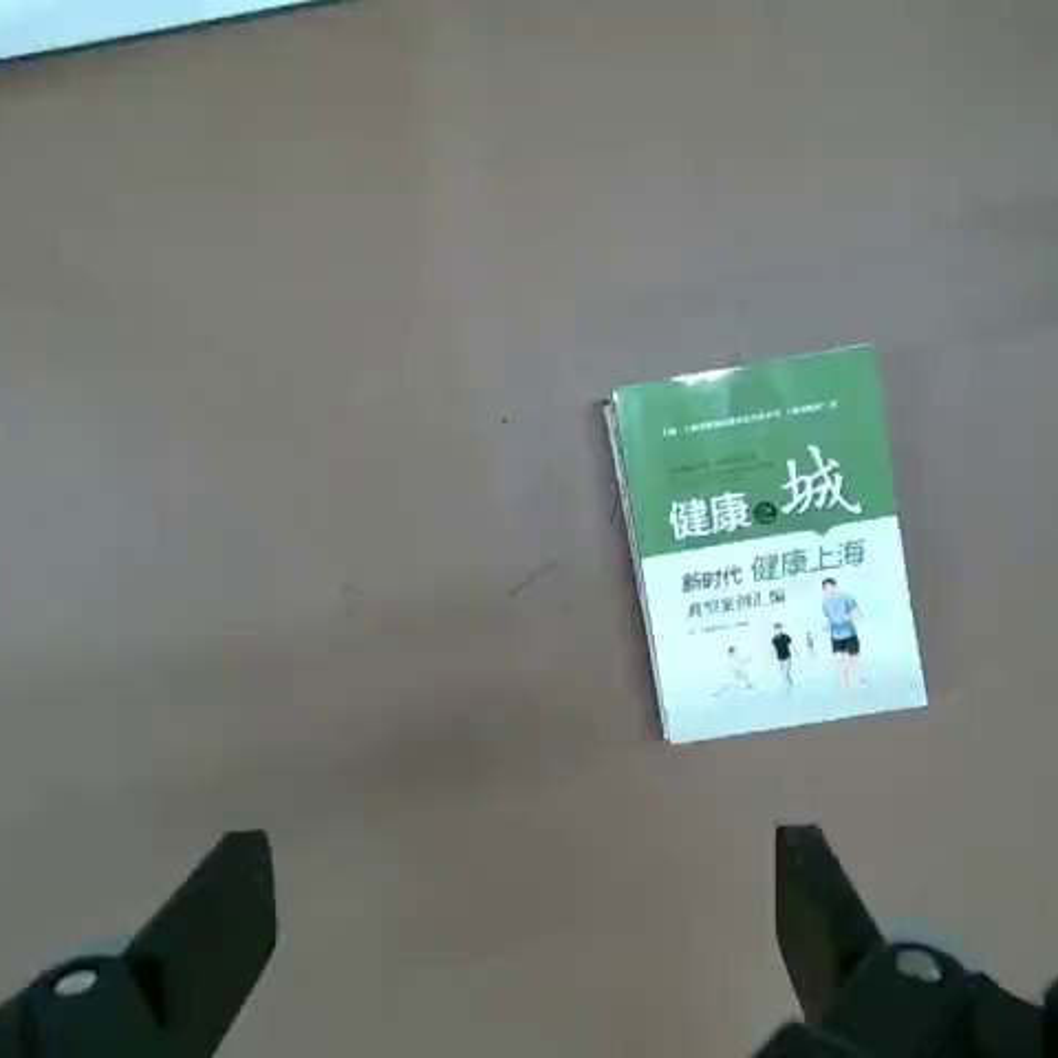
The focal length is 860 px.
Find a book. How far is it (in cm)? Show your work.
Pixel: (754, 474)
Edges: (738, 367), (794, 727)
Span in pixels = √((794 − 738)² + (727 − 367)²) = 364 px
Actual span ≈ 24.0 cm
Distance from the camera = focal length × actual span ÷ span in pixels = 860 × 24.0 ÷ 364 = 56.7 cm
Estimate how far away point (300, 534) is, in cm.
60.3
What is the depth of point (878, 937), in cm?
10.7
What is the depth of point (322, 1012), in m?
0.618
